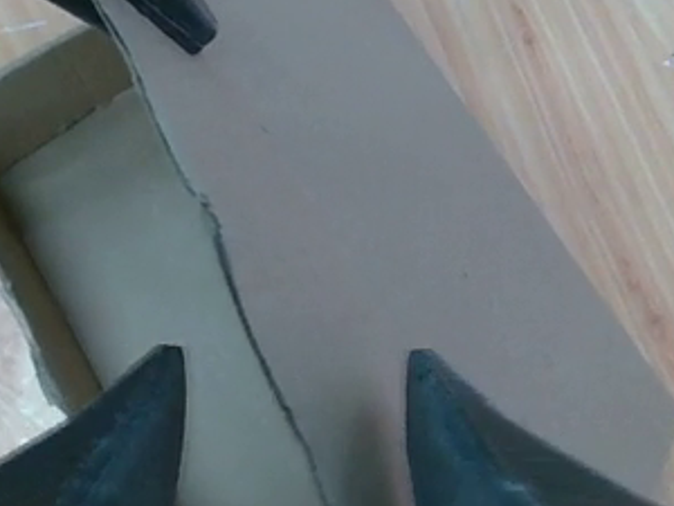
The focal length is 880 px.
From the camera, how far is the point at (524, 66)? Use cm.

About 42.5 cm

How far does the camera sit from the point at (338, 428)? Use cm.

About 13.4 cm

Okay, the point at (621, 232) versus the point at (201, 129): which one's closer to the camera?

The point at (201, 129)

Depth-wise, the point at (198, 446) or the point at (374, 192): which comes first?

The point at (374, 192)

